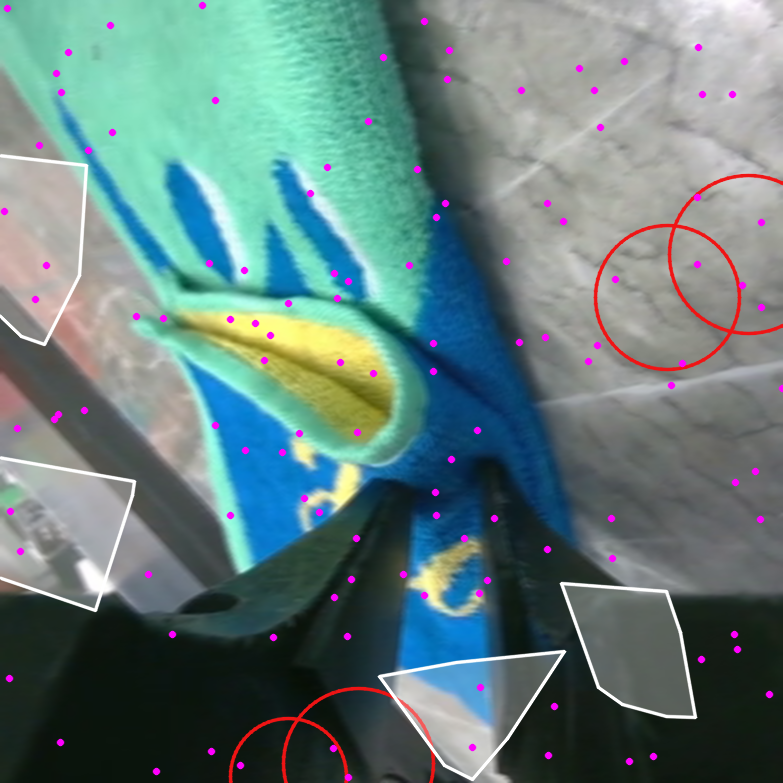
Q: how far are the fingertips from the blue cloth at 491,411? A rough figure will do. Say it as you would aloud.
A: twenty-three millimetres
